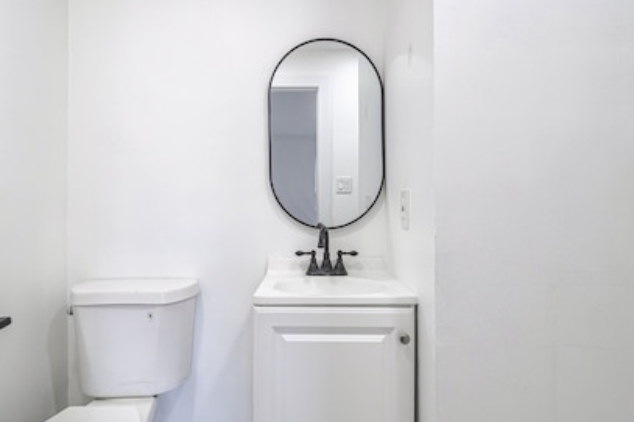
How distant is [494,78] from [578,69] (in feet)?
0.68

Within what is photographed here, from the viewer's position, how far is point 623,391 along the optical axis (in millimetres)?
967

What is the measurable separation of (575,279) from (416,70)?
0.67m

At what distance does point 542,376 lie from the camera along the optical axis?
956 millimetres

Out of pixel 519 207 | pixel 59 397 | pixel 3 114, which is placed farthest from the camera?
pixel 59 397

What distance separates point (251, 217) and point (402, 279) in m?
0.64

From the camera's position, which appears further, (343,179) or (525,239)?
(343,179)

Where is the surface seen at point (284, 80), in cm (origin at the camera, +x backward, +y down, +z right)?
(-151, -52, -14)

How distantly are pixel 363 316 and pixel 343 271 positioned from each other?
1.27ft

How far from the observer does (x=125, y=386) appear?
1.29m

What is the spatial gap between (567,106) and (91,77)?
5.33ft

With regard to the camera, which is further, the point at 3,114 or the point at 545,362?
the point at 3,114

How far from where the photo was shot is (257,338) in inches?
43.4

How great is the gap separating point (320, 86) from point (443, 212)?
2.68ft

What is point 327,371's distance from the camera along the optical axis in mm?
1093

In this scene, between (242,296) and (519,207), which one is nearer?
(519,207)

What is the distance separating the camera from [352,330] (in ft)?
3.61

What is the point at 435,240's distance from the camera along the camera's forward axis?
3.11 ft

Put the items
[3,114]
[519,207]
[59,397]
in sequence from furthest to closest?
[59,397]
[3,114]
[519,207]

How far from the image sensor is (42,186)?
1327 millimetres

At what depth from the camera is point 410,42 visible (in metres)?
1.15

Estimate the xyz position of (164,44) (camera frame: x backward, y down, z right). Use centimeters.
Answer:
(-149, -67, -62)

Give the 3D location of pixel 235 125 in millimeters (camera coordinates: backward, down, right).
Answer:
(-1521, -347, -332)
